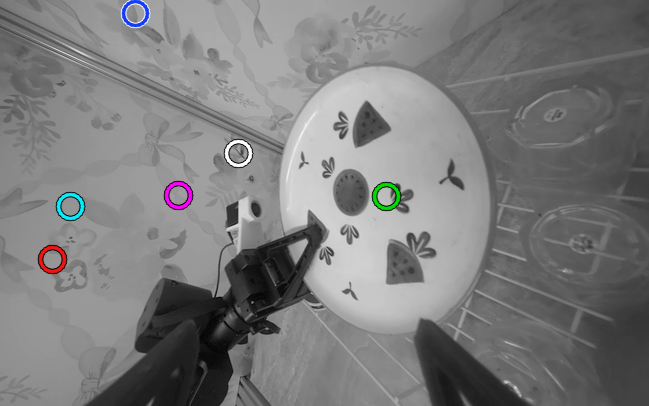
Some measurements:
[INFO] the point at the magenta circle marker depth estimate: 659 mm
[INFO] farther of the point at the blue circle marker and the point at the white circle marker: the point at the white circle marker
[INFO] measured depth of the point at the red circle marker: 484 mm
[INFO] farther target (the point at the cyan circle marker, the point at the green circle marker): the point at the cyan circle marker
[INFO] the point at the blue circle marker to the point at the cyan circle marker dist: 415 mm
